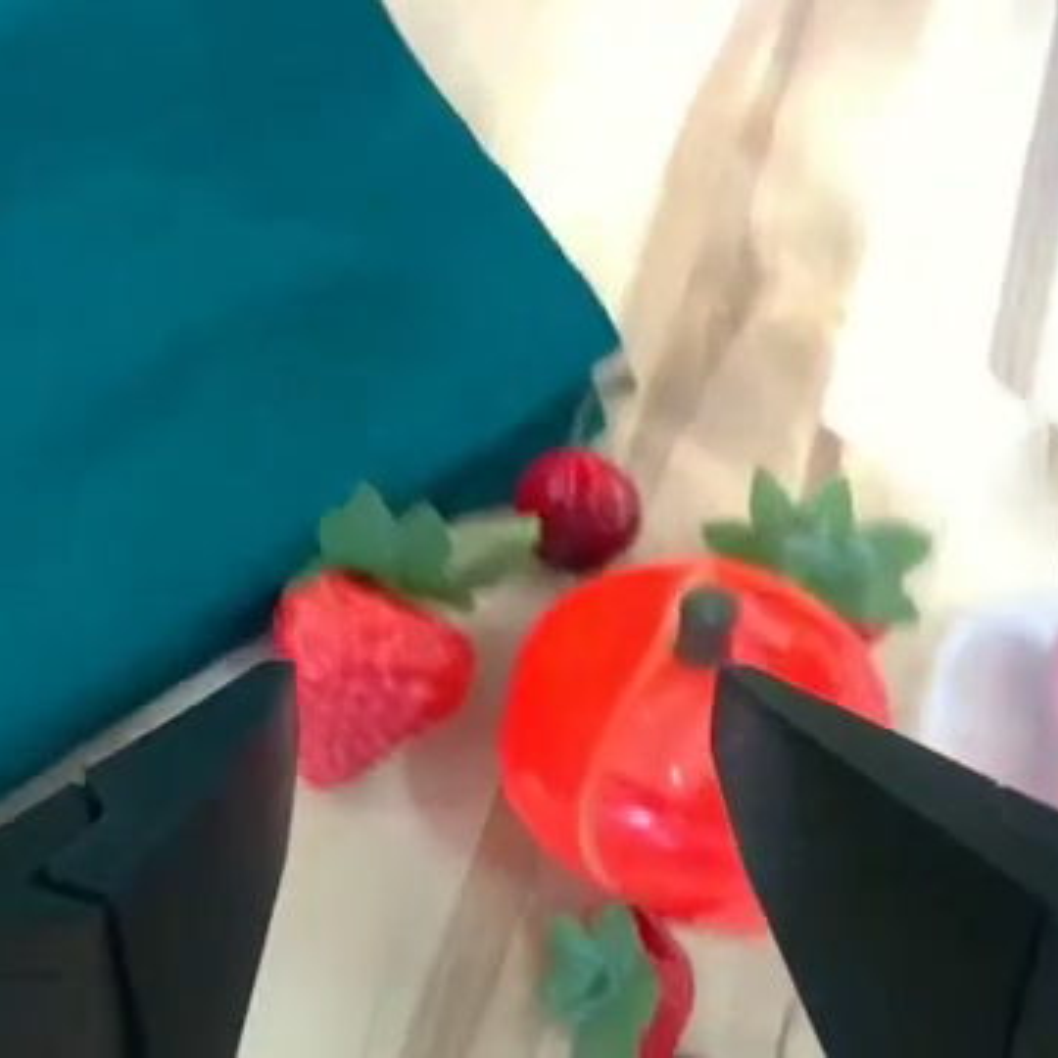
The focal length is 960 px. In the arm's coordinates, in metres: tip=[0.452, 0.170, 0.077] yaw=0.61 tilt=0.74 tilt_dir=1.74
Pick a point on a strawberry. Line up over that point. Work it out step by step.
Strawberry: pixel (365, 674)
Where the gripper would land: (406, 735)
Offset right in the image ≈ -0.008 m
Offset up in the image ≈ 0.008 m
Image right, in the arm's axes = (cos(yaw), sin(yaw)) = (cos(0.61), sin(0.61)) = (0.820, 0.573)
Image up, in the arm's axes = (-sin(yaw), cos(yaw)) = (-0.573, 0.820)
Move = offset right × image right + offset up × image up = -0.008 × (0.820, 0.573) + 0.008 × (-0.573, 0.820) = (-0.011, 0.002) m
Goal = tip + move = (0.452, 0.170) + (-0.011, 0.002) = (0.441, 0.172) m
Distance to move = √((-0.011)² + 0.002²) = 0.011 m
Lined up already (within 0.02 m)? 0.011 < 0.02, so yes
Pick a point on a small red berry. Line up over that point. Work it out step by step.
Small red berry: pixel (583, 504)
Where the gripper would land: (406, 735)
Offset right in the image ≈ 0.034 m
Offset up in the image ≈ 0.042 m
Image right, in the arm's axes = (cos(yaw), sin(yaw)) = (cos(0.61), sin(0.61)) = (0.820, 0.573)
Image up, in the arm's axes = (-sin(yaw), cos(yaw)) = (-0.573, 0.820)
Move = offset right × image right + offset up × image up = 0.034 × (0.820, 0.573) + 0.042 × (-0.573, 0.820) = (0.004, 0.054) m
Goal = tip + move = (0.452, 0.170) + (0.004, 0.054) = (0.456, 0.224) m
Distance to move = √(0.004² + 0.054²) = 0.054 m
Lined up already (within 0.02 m)? 0.054 ≥ 0.02, so no
